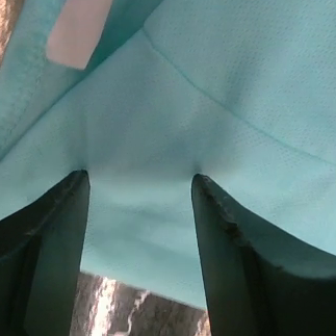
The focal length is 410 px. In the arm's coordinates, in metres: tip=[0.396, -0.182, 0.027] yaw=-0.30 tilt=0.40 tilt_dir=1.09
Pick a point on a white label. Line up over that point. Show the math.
White label: at (79, 23)
Spot straight below the gripper: (138, 176)
Gap right in the picture ≈ -0.020 m
Gap up in the picture ≈ 0.057 m
Picture right, in the arm's axes = (cos(yaw), sin(yaw)) = (cos(-0.30), sin(-0.30)) = (0.955, -0.296)
Picture up, in the arm's axes = (-sin(yaw), cos(yaw)) = (0.296, 0.955)
Move = gap right × picture right + gap up × picture up = -0.020 × (0.955, -0.296) + 0.057 × (0.296, 0.955) = (-0.002, 0.060) m
Target = tip + move = (0.396, -0.182) + (-0.002, 0.060) = (0.394, -0.122) m
Length of the move = √((-0.002)² + 0.060²) = 0.060 m
Lined up to begin with (within 0.02 m)? 0.060 ≥ 0.02, so no
